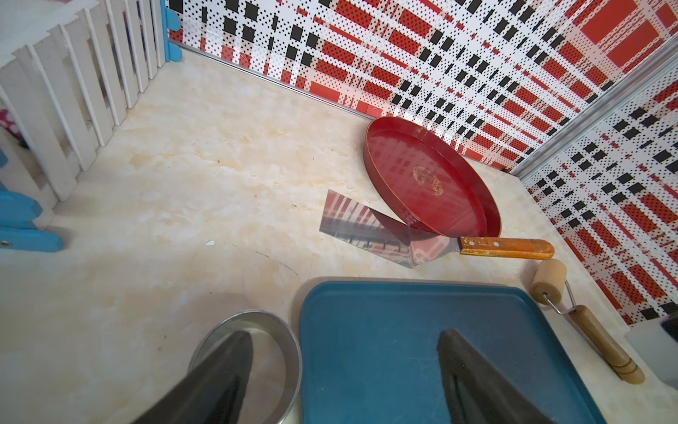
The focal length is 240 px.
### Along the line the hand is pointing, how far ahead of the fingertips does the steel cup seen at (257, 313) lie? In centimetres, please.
Approx. 5.9cm.

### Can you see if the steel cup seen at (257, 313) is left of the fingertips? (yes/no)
yes

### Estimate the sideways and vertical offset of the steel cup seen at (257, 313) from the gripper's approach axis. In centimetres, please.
Left by 6.2cm, then down by 5.2cm.

